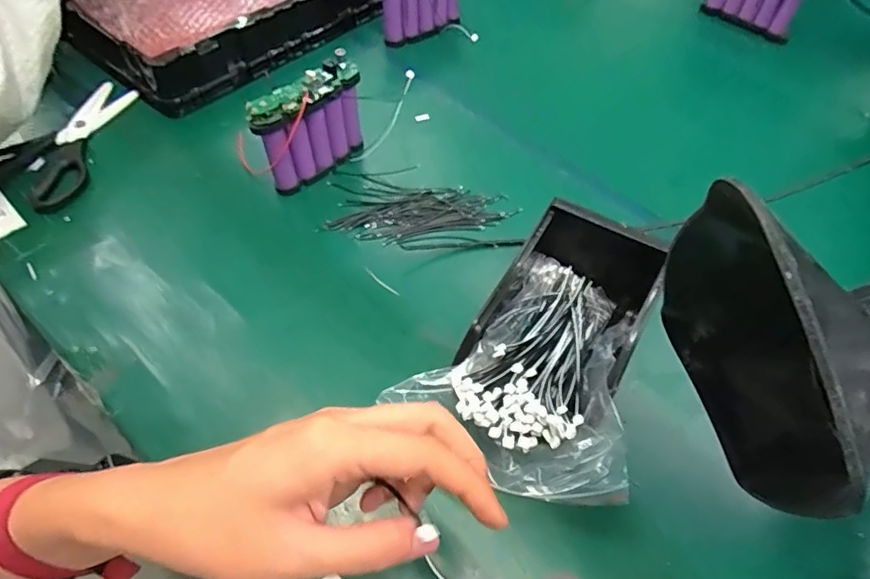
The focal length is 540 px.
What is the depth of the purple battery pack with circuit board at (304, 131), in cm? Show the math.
Endpoints: (250, 131), (357, 67)
Real size ≈ 11.7 cm
Size in pixels = sqrt((357 - 250)^2 + (131 - 67)^2) = 125 px
Depth = focal length * real size / size in pixels = 540 * 11.7 / 125 = 50.5 cm
